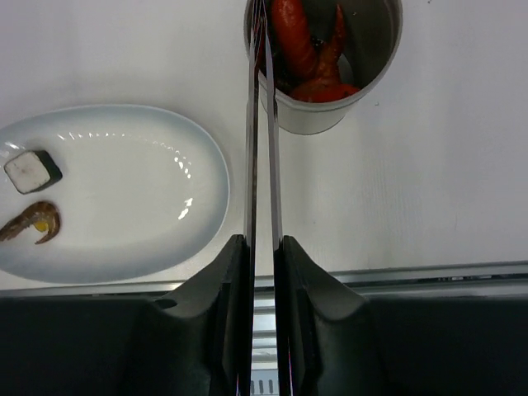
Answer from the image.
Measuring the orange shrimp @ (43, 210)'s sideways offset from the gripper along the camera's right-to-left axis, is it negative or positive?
Positive
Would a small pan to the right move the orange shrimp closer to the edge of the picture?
Yes
